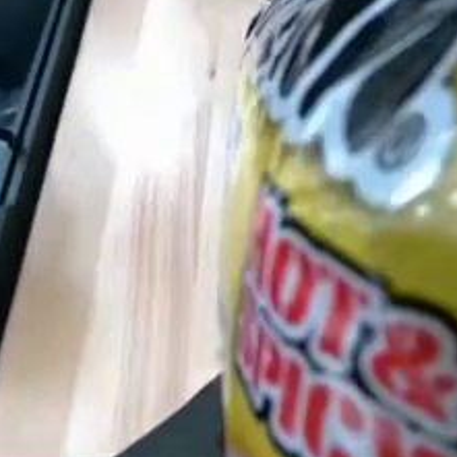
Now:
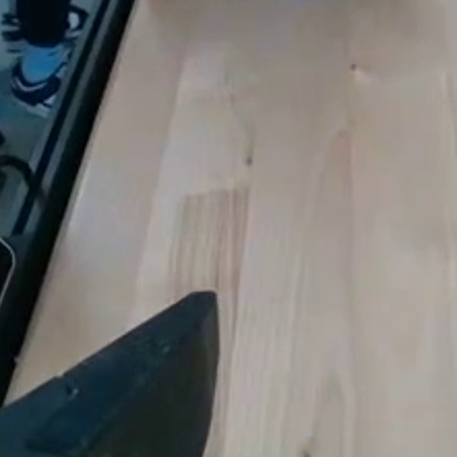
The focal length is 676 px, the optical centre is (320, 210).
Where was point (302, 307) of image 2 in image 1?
hidden
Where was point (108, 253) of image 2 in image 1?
[80, 207]
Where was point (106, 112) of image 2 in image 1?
[81, 52]
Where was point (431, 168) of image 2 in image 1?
hidden
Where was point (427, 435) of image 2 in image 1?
hidden
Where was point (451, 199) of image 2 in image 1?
hidden
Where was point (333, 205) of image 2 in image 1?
hidden
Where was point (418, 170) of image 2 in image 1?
hidden
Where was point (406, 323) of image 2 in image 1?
hidden
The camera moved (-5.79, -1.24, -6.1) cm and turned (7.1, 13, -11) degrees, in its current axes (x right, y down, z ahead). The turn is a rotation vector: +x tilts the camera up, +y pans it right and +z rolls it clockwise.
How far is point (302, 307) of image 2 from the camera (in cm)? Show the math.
In image 1: hidden, so can't triangulate
Depth by eye ≈ 25.5 cm
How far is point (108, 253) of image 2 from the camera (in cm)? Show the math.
In image 1: (80, 207)
Lens distortion: small
Without the rotation = (80, 207) rotated by (-7.1, -13, 11) degrees = (-114, 228)
Parallax in x = -114 − 108 = -222 px
Pixels from centre = -114 − 320 = -434 px
Depth = (focal length × move right − pixels from centre × move ahead) ÷ parallax = (676 × (-5.79) − (-434) × (-6.1)) ÷ (-222) = (-3914.04 − 2647.4) ÷ (-222) = -6561.44 ÷ (-222) = 29.6 cm
